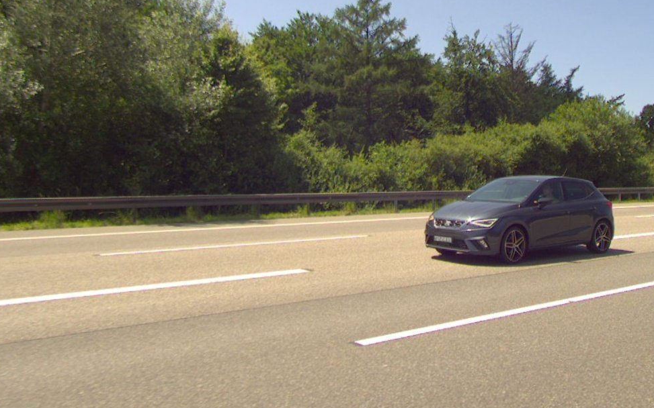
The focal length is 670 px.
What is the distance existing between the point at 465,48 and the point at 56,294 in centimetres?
5570

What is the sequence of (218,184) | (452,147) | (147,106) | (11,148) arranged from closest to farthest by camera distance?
(11,148) → (147,106) → (218,184) → (452,147)

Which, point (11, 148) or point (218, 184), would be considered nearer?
point (11, 148)

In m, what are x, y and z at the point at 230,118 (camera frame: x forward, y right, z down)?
(27.09, -3.82, -3.32)

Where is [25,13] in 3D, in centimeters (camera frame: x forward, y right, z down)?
(2218, -965, -595)

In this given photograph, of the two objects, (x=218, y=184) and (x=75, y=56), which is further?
(x=218, y=184)

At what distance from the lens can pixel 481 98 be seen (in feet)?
196

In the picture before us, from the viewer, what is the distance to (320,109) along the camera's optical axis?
58924 mm

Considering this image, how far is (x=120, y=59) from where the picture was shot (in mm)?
21923

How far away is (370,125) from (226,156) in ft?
90.3

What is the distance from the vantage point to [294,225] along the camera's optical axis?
18.4 metres

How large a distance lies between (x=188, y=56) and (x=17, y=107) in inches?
292

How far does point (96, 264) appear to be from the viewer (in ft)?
36.1

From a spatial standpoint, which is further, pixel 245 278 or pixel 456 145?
pixel 456 145

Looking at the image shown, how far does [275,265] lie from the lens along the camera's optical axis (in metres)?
10.7

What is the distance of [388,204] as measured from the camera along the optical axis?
995 inches

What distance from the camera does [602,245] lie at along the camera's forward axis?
12.4 meters

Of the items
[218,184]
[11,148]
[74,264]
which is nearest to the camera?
[74,264]

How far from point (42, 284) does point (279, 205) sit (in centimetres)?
1775

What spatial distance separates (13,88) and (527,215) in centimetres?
1663

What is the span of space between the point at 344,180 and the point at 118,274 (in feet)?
67.5

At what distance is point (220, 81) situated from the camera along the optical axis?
2565 centimetres

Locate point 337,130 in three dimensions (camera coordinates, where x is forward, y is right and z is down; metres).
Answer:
(51.86, 0.92, -5.53)
